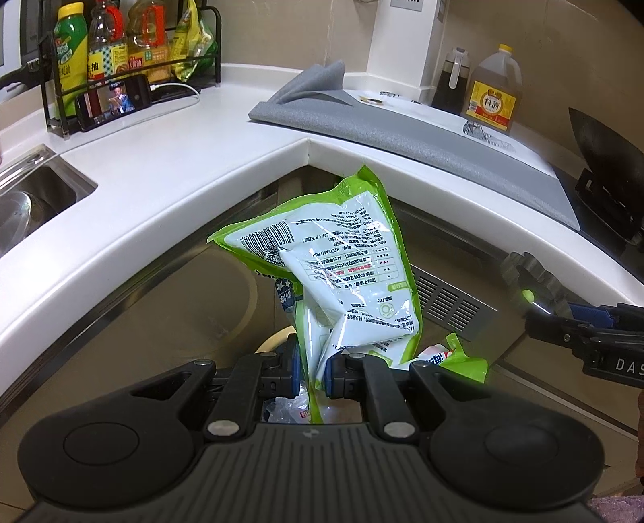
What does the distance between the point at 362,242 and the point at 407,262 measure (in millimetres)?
30

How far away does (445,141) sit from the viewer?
0.44 m

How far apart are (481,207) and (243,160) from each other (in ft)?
0.90

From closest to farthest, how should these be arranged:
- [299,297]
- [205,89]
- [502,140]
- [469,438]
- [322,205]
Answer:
[469,438], [299,297], [322,205], [502,140], [205,89]

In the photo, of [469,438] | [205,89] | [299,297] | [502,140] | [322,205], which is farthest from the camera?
[205,89]

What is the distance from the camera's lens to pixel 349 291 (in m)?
0.15

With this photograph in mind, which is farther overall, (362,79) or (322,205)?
(362,79)

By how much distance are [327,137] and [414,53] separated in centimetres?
46.8

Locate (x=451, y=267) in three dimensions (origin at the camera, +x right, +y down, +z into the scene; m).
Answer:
(0.191, 0.000, 0.387)

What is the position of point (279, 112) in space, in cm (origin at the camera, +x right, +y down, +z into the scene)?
(-5.1, -22.8, 39.4)

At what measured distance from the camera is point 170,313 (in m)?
0.30

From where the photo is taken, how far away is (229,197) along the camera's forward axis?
297 mm

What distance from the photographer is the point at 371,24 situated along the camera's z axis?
1.845 feet

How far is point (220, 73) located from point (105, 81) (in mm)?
317

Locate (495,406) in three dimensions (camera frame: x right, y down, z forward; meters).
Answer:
(0.048, 0.037, 0.062)

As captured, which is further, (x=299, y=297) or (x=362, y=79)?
(x=362, y=79)

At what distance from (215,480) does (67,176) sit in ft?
1.46

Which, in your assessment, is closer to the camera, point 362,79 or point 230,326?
point 230,326

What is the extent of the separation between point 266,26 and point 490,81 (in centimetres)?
55.2

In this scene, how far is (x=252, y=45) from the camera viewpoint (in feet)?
1.80

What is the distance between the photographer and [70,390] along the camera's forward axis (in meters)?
0.20

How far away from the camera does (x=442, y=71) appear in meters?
0.62

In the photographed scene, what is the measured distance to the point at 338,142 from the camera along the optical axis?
0.37 m
